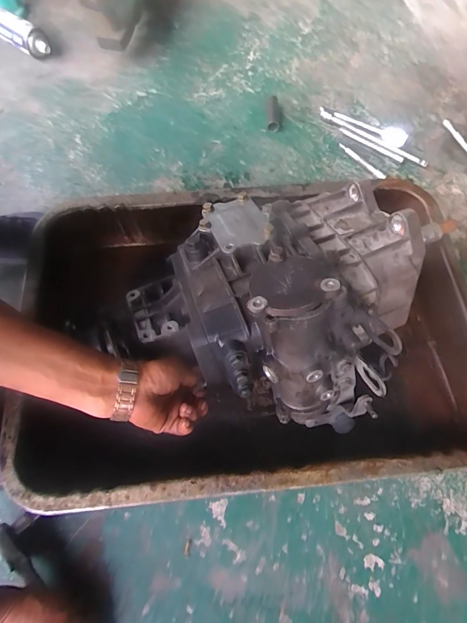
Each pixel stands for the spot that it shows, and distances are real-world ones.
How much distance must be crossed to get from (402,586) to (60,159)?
92.3 cm

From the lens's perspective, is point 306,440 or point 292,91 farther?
point 292,91

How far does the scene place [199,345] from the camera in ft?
1.284

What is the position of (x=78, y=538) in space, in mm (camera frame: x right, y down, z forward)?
(-206, 302, 466)

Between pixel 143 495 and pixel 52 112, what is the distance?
0.810m

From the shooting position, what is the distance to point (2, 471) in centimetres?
39.8

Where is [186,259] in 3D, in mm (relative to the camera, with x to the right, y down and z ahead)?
(-63, -71, 471)

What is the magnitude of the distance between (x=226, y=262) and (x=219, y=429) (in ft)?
0.791

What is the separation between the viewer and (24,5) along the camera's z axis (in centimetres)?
91.3

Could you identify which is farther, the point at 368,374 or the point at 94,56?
the point at 94,56

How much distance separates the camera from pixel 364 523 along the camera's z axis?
472 mm

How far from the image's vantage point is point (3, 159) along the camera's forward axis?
72.6 cm

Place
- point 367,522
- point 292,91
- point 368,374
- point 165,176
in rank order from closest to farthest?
point 368,374, point 367,522, point 165,176, point 292,91

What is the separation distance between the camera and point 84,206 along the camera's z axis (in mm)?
553

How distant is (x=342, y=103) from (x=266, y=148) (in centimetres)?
21.2

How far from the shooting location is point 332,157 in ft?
2.378

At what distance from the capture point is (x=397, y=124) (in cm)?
75.1

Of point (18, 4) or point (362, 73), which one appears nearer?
point (362, 73)

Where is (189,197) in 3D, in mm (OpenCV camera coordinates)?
(-71, -183, 558)

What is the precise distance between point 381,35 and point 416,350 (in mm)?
817

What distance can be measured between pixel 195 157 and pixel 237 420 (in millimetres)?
531

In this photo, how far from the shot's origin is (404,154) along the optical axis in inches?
28.07

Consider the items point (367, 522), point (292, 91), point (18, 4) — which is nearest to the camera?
point (367, 522)
